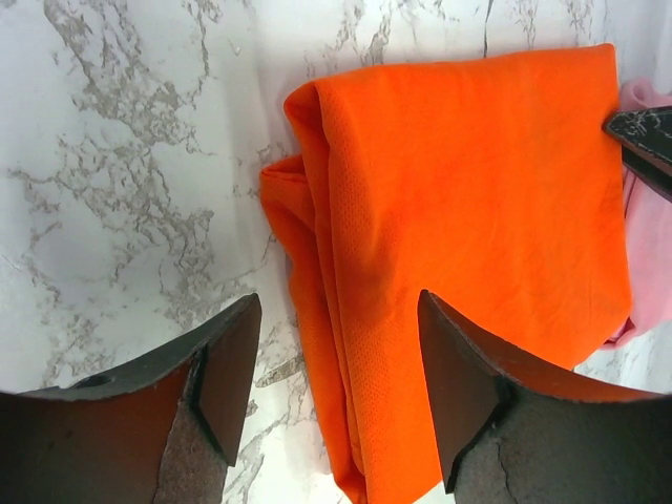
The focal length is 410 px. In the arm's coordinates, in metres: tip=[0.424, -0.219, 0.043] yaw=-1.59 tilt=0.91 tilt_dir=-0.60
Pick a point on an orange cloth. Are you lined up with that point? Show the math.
Orange cloth: at (463, 181)
Spot straight below the gripper: (337, 305)
Error right in the picture ≈ 0.067 m
Error up in the picture ≈ 0.044 m
Picture right, in the arm's axes = (cos(yaw), sin(yaw)) = (cos(-1.59), sin(-1.59)) = (-0.019, -1.000)
Picture up, in the arm's axes = (-sin(yaw), cos(yaw)) = (1.000, -0.019)
Move = error right × picture right + error up × picture up = 0.067 × (-0.019, -1.000) + 0.044 × (1.000, -0.019) = (0.043, -0.068) m
New position = tip + move = (0.424, -0.219) + (0.043, -0.068) = (0.467, -0.287) m
Length of the move = √(0.043² + (-0.068)²) = 0.080 m
Lined up (within 0.02 m)? 0.080 ≥ 0.02, so no
